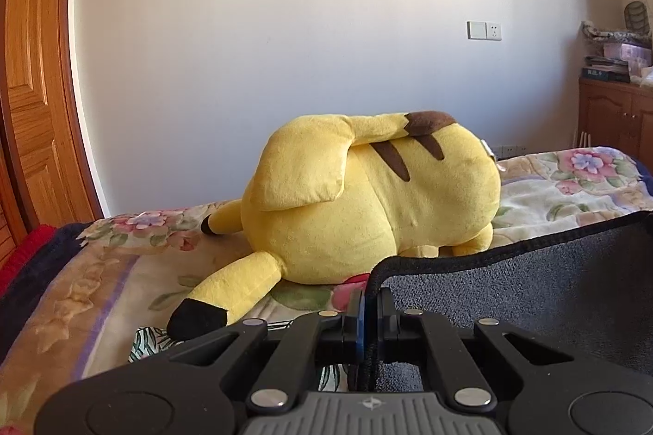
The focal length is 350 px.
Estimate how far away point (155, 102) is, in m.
1.228
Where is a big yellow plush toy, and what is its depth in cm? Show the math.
Location: (343, 194)
Endpoints: (293, 120), (342, 281)
Apparent size = √((342 - 293)² + (281 - 120)²) = 168 px
Physical size ≈ 22.6 cm
Distance = focal length · physical size / apparent size = 350 · 22.6 / 168 = 47.1 cm
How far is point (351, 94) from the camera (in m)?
1.387
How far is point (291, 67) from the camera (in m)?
1.295
